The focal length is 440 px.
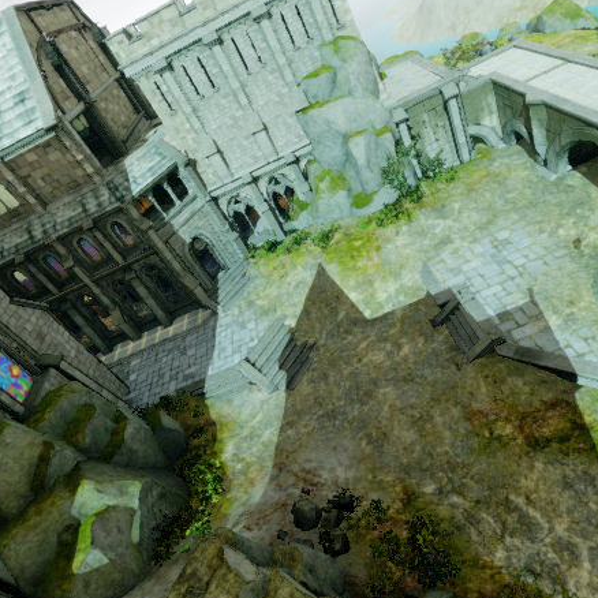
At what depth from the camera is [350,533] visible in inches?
681

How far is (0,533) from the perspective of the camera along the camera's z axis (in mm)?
16506

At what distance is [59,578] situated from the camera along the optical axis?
1566 cm

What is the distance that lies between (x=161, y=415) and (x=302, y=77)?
831 inches

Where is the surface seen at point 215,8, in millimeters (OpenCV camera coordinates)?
(-4782, -16485, 22929)

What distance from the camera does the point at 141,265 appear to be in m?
28.5

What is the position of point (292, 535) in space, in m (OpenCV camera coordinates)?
(-0.25, 8.58, 17.28)

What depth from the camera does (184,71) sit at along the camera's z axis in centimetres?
2511

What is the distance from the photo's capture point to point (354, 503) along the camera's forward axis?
18.3 m

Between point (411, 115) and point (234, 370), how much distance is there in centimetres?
1980

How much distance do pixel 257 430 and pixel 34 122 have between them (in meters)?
20.8

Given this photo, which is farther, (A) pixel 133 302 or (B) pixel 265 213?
(A) pixel 133 302

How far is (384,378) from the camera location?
22081mm

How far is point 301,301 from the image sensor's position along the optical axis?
26940 millimetres

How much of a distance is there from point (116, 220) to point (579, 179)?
2743 centimetres

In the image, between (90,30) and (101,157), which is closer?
(101,157)

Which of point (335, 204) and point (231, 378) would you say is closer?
point (231, 378)

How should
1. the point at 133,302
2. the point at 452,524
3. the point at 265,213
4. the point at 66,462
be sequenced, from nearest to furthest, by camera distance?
the point at 452,524 → the point at 66,462 → the point at 265,213 → the point at 133,302

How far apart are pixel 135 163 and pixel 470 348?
2203 cm

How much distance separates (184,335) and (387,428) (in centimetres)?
1540

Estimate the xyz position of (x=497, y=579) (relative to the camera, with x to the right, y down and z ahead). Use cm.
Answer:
(639, 891, 1537)

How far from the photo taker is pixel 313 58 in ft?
83.0

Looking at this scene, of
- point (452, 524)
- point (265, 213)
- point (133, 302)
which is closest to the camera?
point (452, 524)
